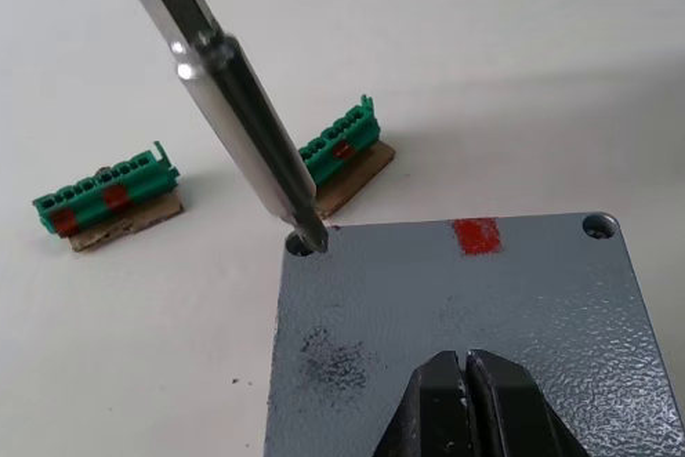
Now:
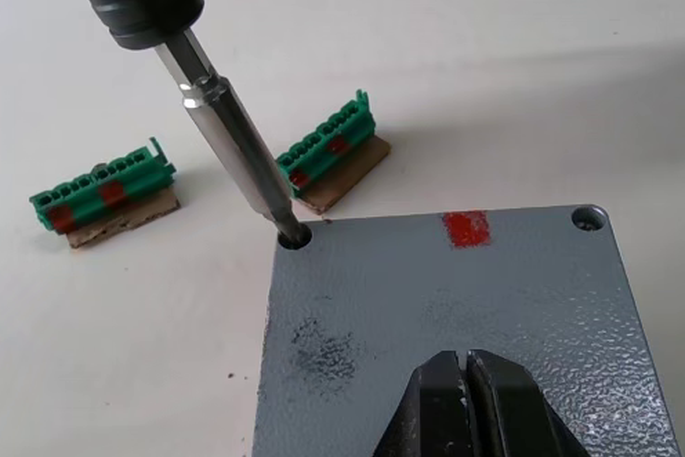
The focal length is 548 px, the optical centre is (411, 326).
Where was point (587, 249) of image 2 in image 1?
[598, 257]
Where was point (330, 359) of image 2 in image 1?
[341, 369]
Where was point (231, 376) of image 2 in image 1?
[235, 381]
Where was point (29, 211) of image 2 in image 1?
[32, 215]
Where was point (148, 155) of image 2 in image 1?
[152, 159]
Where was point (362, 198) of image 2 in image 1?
[366, 204]
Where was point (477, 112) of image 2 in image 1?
[482, 119]
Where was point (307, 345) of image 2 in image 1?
[317, 354]
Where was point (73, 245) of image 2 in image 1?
[76, 248]
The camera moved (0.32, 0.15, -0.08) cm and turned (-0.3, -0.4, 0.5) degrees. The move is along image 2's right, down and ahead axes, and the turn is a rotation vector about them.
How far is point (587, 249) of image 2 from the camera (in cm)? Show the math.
Match in image 1: (598, 257)
Lens distortion: small
With the camera's turn undone = (598, 257) rotated by (0.3, 0.4, -0.5) degrees = (602, 252)
Parallax in x = 602 - 587 = 15 px
Pixels from centre = 602 - 411 = 191 px
Depth = (focal length * move right - pixels from centre * move ahead) / parallax = (548 * 0.32 - 191 * (-0.08)) / 15 = (175.36 - (-15.28)) / 15 = 190.64 / 15 = 12.7 cm
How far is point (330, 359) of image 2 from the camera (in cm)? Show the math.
Match in image 1: (341, 369)
Lens distortion: small
With the camera's turn undone = (341, 369) rotated by (0.3, 0.4, -0.5) degrees = (345, 367)
Parallax in x = 345 - 330 = 15 px
Pixels from centre = 345 - 411 = -66 px
Depth = (focal length * move right - pixels from centre * move ahead) / parallax = (548 * 0.32 - (-66) * (-0.08)) / 15 = (175.36 - 5.28) / 15 = 170.08 / 15 = 11.3 cm
